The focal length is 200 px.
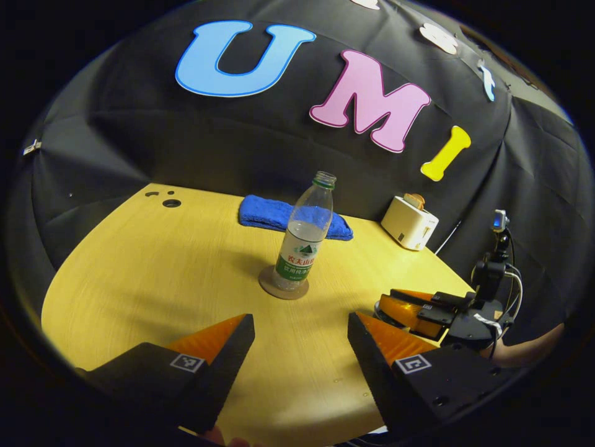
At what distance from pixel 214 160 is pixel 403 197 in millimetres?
698

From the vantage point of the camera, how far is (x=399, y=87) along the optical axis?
394 mm

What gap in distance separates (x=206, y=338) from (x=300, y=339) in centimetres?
19.8

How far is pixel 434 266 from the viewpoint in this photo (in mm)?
580

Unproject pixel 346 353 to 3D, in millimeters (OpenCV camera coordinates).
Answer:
(70, 220, 233)

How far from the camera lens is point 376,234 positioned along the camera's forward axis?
0.68m

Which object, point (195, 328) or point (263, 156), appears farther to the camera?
point (263, 156)

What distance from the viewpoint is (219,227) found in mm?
434

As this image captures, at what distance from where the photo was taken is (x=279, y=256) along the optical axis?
0.31 meters

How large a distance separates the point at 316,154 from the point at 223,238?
36.5cm

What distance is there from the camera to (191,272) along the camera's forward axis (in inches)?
11.66

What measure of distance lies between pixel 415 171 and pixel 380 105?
32.5 cm

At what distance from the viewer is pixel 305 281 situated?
36.2 centimetres

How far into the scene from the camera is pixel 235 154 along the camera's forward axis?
0.51m

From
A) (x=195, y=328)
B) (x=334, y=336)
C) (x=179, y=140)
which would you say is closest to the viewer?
(x=195, y=328)

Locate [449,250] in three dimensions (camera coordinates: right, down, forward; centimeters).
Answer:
(80.0, 15.9, 82.9)

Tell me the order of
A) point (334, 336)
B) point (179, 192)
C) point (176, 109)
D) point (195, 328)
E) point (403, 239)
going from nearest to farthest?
point (195, 328)
point (334, 336)
point (176, 109)
point (179, 192)
point (403, 239)

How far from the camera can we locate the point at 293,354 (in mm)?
217

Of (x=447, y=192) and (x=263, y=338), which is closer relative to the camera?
(x=263, y=338)

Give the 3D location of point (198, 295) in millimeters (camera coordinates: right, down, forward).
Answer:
(-154, 123, 262)

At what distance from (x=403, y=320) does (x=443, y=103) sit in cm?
75.7

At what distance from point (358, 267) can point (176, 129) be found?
2.066ft

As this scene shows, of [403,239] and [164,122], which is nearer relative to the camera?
[164,122]
